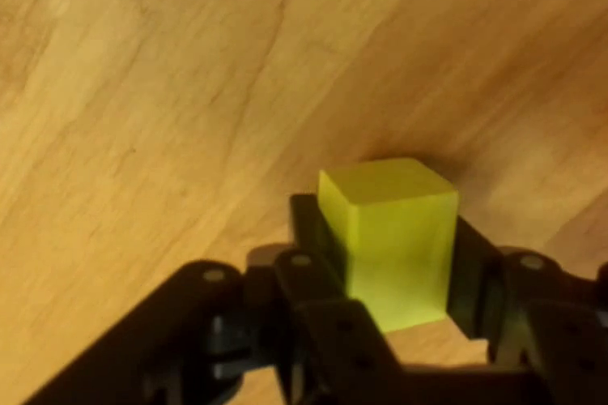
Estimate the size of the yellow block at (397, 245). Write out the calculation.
Real size ≈ 4.3 cm
Opposite edges: (381, 161), (413, 325)
Size in the image = √((413 - 381)² + (325 - 161)²) = 167 px
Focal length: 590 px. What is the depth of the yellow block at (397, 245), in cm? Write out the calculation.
Distance from the camera = focal length · real size / size in the image = 590 · 4.3 / 167 = 15.2 cm
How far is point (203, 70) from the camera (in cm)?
17.5
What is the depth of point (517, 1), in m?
0.15
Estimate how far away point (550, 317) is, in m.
0.10
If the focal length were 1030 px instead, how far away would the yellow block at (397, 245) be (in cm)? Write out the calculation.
Distance from the camera = focal length · real size / size in the image = 1030 · 4.3 / 167 = 26.5 cm
